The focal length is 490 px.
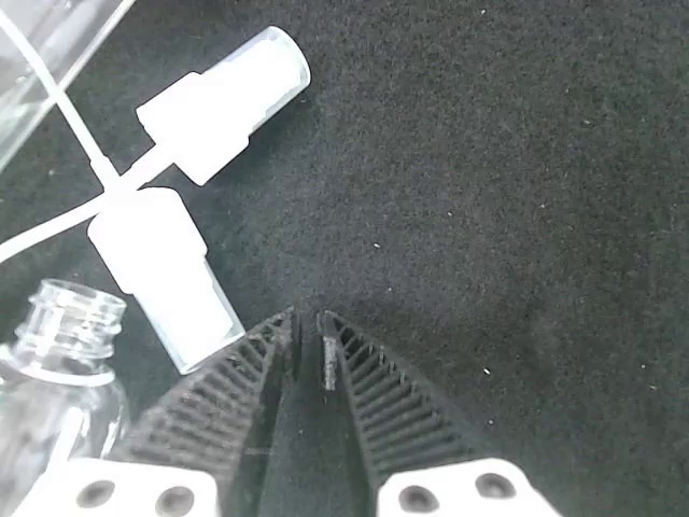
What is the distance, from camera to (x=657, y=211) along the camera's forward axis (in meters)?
0.147

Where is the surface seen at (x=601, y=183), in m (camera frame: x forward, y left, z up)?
(0.146, -0.078, 0.021)

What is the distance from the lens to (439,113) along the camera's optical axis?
0.455 feet

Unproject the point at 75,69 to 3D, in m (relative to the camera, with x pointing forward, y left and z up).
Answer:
(0.133, 0.071, 0.050)

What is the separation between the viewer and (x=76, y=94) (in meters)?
0.134

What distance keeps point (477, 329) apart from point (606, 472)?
56 millimetres

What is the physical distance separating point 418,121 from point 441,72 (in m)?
0.016

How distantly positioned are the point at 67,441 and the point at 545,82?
164mm

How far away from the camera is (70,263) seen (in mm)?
138

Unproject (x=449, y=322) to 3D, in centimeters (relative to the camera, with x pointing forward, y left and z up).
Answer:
(13.9, -3.2, -2.0)

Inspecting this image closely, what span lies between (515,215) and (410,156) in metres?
0.035

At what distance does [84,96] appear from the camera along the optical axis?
0.440ft

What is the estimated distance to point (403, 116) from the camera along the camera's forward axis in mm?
138

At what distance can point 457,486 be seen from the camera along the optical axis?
0.251 feet

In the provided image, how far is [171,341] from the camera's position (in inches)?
5.08

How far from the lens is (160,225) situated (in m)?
0.123

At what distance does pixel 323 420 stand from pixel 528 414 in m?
0.059

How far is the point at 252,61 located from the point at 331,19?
0.026m
